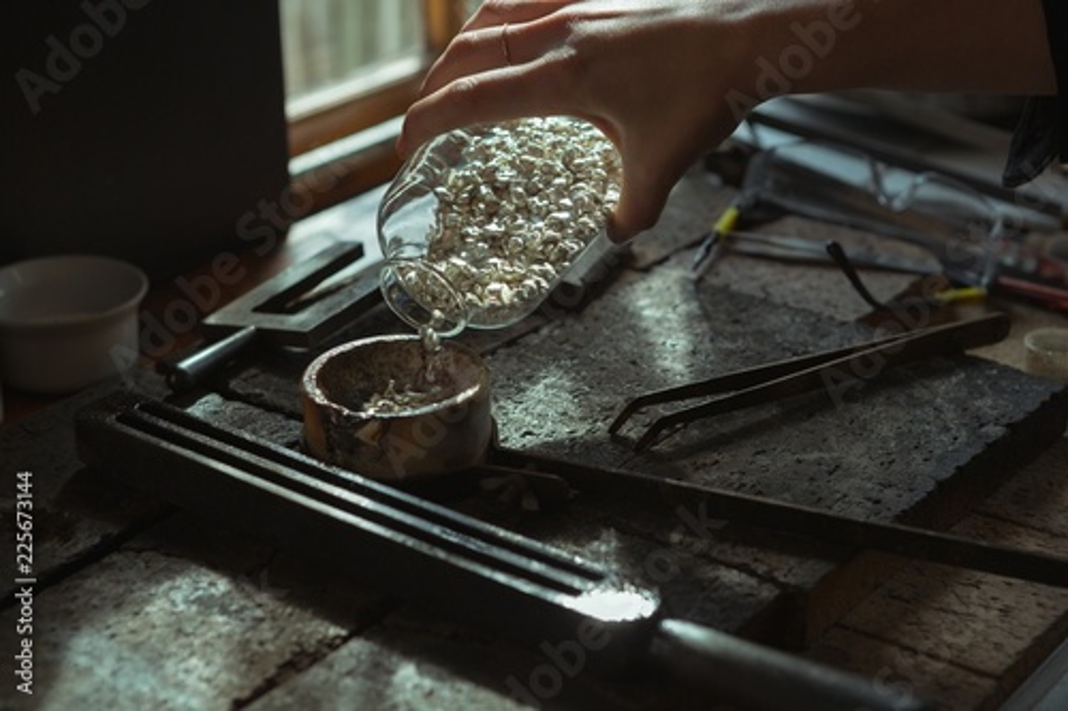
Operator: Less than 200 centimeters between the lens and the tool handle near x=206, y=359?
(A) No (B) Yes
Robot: B
